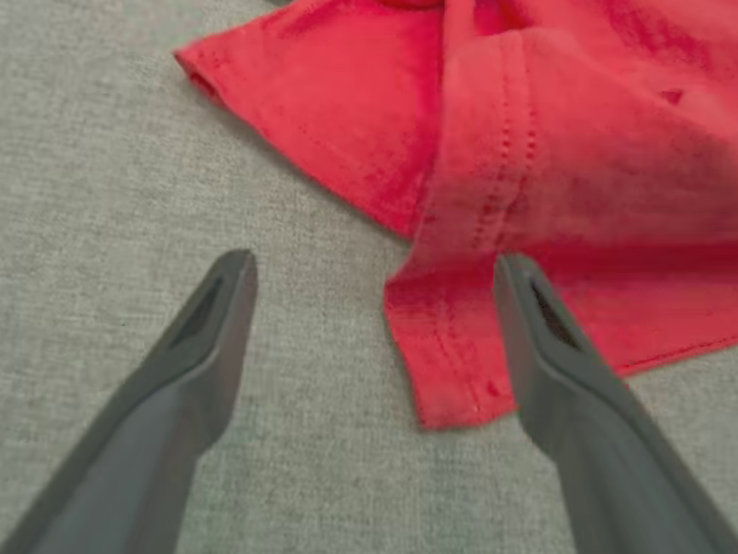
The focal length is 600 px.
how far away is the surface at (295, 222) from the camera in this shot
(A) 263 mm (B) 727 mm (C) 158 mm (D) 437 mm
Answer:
(C) 158 mm
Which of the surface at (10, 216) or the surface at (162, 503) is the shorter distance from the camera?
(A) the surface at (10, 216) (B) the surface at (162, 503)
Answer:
(B) the surface at (162, 503)
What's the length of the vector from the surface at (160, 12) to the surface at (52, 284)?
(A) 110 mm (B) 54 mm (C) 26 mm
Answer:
(A) 110 mm
